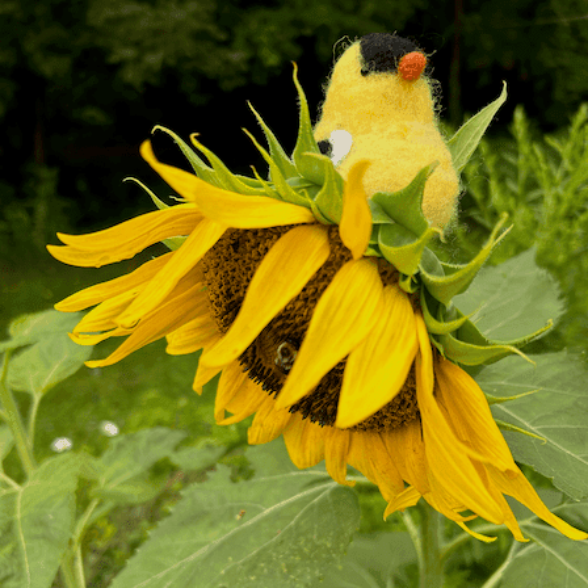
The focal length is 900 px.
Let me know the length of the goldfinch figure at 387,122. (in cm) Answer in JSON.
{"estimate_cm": 8.7}
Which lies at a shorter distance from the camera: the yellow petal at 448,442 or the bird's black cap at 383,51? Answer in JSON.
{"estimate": "yellow petal"}
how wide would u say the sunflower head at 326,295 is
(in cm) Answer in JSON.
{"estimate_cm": 20.7}
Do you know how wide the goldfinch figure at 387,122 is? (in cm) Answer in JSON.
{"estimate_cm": 5.3}
